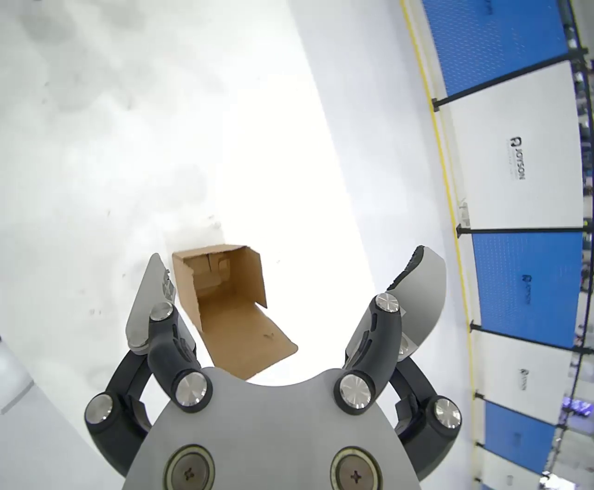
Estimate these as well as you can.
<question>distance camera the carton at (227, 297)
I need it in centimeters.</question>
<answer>33.6cm</answer>
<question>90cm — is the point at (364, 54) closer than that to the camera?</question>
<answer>No</answer>
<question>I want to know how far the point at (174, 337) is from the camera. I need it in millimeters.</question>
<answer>80mm</answer>
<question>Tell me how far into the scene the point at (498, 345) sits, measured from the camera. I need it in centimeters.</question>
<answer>275.0cm</answer>
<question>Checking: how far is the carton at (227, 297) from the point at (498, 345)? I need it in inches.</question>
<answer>157.2in</answer>
